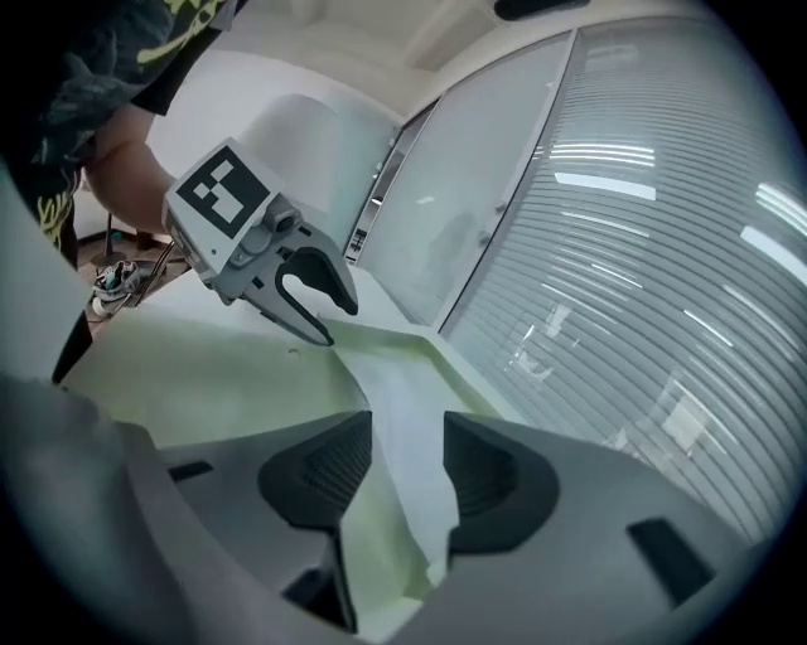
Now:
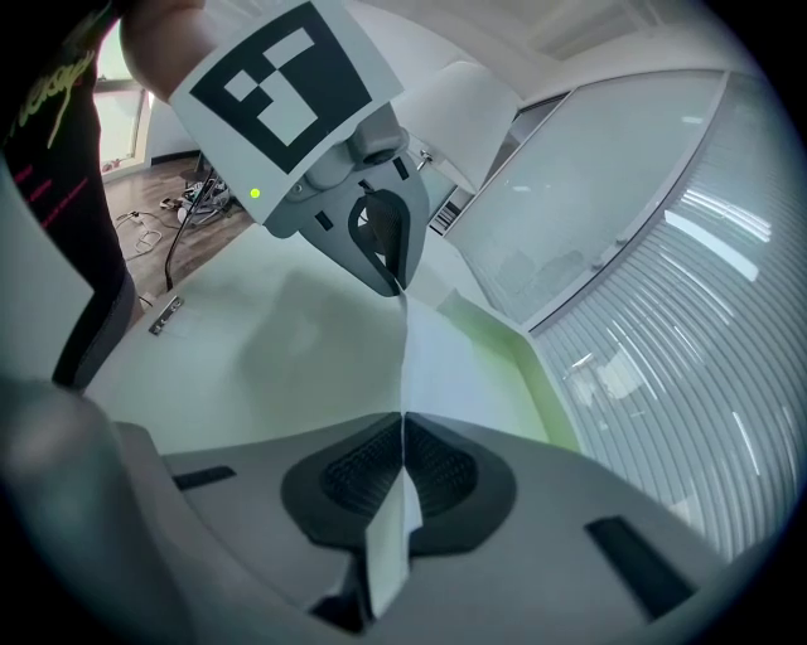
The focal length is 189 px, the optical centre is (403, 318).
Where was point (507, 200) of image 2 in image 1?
[401, 212]
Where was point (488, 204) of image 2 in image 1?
[388, 220]
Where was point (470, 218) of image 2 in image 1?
[376, 237]
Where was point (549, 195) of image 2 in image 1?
[433, 196]
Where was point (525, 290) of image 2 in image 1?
[431, 289]
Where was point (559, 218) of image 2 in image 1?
[444, 214]
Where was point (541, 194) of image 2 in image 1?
[427, 197]
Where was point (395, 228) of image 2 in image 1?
moved
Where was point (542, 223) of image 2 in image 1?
[432, 223]
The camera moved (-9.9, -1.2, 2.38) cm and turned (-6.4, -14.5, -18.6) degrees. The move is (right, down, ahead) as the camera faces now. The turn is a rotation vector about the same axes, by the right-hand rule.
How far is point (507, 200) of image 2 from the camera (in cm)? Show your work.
In image 1: (401, 212)
Lens distortion: too large to triangulate
Depth by eye ~ 71.3 cm
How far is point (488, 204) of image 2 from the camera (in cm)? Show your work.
In image 1: (388, 220)
Lens distortion: too large to triangulate
Depth by eye ~ 83.9 cm
